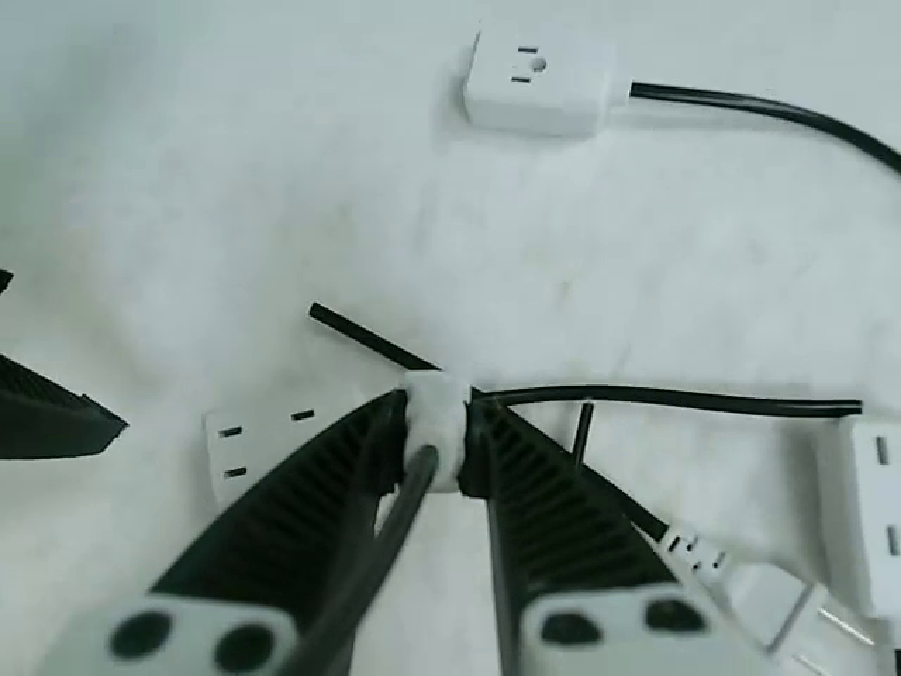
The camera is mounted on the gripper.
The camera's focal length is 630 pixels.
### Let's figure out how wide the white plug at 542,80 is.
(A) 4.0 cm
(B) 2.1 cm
A

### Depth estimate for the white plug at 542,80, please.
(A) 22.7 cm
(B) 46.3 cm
A

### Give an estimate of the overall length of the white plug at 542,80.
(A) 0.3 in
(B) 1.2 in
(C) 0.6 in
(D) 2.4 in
D

